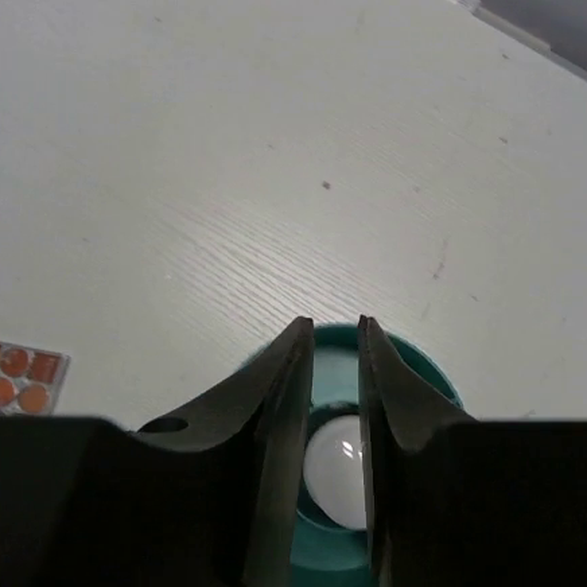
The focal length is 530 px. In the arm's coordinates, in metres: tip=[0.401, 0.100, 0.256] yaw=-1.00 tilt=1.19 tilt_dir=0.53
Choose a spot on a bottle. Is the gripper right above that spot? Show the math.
Bottle: pixel (335, 466)
Spot straight below the gripper: (316, 393)
Error right in the picture ≈ 0.004 m
Error up in the picture ≈ -0.040 m
Picture right, in the arm's axes = (cos(yaw), sin(yaw)) = (cos(-1.00), sin(-1.00)) = (0.540, -0.841)
Picture up, in the arm's axes = (-sin(yaw), cos(yaw)) = (0.841, 0.540)
Move = error right * picture right + error up * picture up = 0.004 * (0.540, -0.841) + (-0.040) * (0.841, 0.540) = (-0.031, -0.025) m
Goal = tip + move = (0.401, 0.100) + (-0.031, -0.025) = (0.370, 0.075) m
Distance to move = sqrt((-0.031)^2 + (-0.025)^2) = 0.040 m
Lined up (within 0.02 m)? 0.040 >= 0.02, so no
